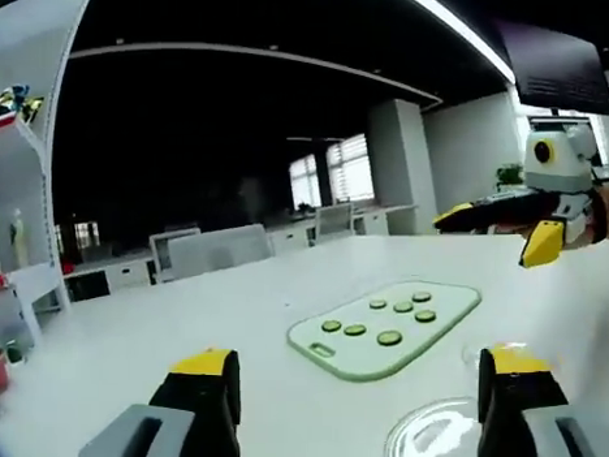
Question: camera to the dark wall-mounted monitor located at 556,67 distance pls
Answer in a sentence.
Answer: That's 53.3cm.

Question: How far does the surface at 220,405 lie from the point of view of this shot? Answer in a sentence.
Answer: The depth is 7.2cm.

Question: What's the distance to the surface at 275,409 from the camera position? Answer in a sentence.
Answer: I'd say 23.0cm.

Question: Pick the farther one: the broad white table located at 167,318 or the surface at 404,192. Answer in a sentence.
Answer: The more distant is the surface at 404,192.

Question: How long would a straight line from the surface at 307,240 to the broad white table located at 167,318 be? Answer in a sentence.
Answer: My estimate is 228.3cm.

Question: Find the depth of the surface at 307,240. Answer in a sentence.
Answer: I'd estimate 280.0cm.

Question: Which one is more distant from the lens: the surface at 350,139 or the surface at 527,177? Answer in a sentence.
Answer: The surface at 350,139 is deeper.

